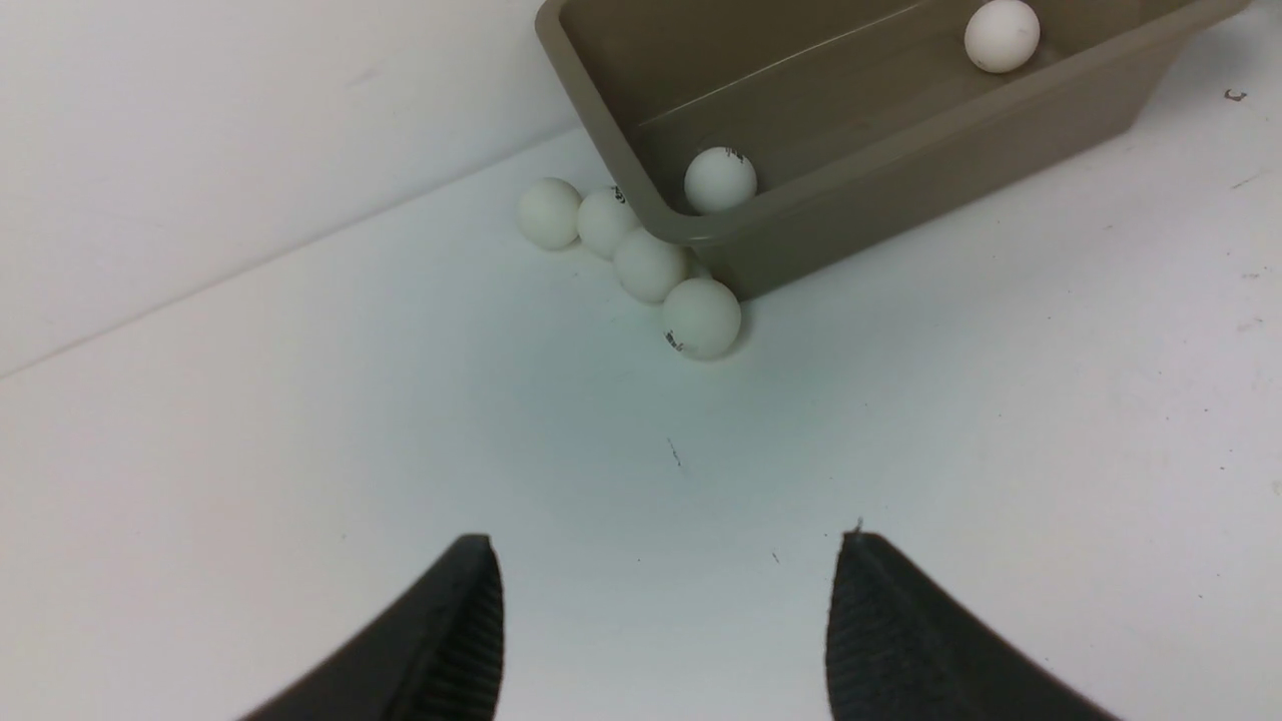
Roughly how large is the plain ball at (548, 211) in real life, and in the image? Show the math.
Physical size ≈ 3.9 cm
Endpoints: (544, 248), (552, 178)
Size in pixels = √((552 − 544)² + (248 − 178)²) = 70 px
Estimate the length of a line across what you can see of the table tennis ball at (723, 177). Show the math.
Physical size ≈ 3.7 cm
Endpoints: (685, 190), (753, 167)
Size in pixels = √((753 − 685)² + (190 − 167)²) = 72 px
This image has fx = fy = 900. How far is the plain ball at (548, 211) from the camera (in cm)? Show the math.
Distance from the camera = focal length × physical size / size in pixels = 900 × 3.9 / 70 = 50.1 cm
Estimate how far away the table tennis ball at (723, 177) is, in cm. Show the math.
Distance from the camera = focal length × physical size / size in pixels = 900 × 3.7 / 72 = 46.2 cm
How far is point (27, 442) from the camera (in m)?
0.510
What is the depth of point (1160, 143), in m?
0.482
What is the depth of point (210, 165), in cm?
50.1
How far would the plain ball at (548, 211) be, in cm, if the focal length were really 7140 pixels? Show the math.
Distance from the camera = focal length × physical size / size in pixels = 7140 × 3.9 / 70 = 397.8 cm
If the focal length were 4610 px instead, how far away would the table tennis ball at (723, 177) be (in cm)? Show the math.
Distance from the camera = focal length × physical size / size in pixels = 4610 × 3.7 / 72 = 236.9 cm
